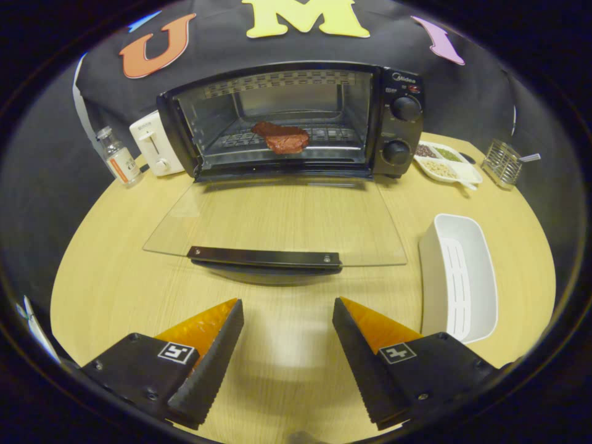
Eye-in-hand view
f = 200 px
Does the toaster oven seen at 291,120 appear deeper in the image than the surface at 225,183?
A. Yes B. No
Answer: A.
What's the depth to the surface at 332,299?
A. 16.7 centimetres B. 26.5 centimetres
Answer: A.
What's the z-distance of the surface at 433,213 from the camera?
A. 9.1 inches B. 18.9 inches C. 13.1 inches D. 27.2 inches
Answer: A.
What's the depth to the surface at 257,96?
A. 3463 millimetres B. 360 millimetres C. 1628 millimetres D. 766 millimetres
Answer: B.
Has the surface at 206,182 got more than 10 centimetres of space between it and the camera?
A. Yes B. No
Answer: A.
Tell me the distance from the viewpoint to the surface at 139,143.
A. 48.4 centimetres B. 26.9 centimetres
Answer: B.
